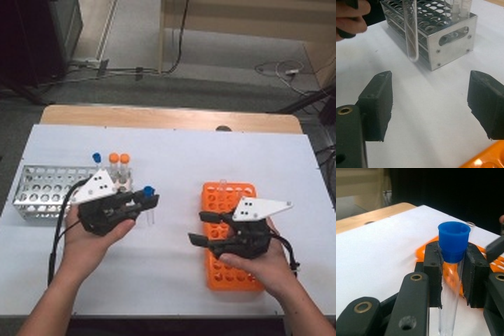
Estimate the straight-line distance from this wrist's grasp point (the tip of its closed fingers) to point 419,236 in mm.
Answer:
329

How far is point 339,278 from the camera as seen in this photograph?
0.28 m

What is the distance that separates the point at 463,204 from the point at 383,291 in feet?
3.53

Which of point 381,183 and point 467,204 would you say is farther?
point 381,183

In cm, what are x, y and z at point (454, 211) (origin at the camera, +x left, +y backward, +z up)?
(-29.0, -124.8, 33.6)

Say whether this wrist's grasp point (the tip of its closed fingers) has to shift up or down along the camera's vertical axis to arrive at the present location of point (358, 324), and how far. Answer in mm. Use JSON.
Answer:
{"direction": "down", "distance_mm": 16}

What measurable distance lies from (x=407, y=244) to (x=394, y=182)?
1.20 meters

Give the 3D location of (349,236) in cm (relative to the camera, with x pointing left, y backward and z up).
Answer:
(17.4, -39.5, 3.9)

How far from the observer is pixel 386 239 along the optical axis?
1.331ft

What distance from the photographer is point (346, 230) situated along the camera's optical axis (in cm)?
45.5

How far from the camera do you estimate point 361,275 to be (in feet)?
0.97

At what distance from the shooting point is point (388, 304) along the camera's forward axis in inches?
2.75

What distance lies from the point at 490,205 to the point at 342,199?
2118 mm

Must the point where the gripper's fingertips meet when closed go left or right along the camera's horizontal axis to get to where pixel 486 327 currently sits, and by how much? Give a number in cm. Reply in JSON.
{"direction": "right", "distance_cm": 9.0}

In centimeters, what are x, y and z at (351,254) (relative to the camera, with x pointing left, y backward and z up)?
(14.6, -34.2, -0.5)

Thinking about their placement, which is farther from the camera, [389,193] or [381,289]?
[389,193]

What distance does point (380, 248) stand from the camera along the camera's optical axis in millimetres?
372

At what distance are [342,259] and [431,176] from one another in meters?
1.18

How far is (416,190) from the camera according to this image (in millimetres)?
1442

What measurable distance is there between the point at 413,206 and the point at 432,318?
20.96 inches

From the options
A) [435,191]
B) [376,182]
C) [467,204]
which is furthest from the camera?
[376,182]

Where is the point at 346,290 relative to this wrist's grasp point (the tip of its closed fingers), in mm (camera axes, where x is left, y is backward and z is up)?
(143, -154, -58)

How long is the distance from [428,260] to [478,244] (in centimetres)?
38.2

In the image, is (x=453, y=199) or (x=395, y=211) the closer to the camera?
(x=395, y=211)

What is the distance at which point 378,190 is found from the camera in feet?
5.93

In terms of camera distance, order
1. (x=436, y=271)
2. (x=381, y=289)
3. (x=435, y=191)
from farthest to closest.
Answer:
(x=435, y=191) → (x=381, y=289) → (x=436, y=271)

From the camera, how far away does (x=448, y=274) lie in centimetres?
9.6
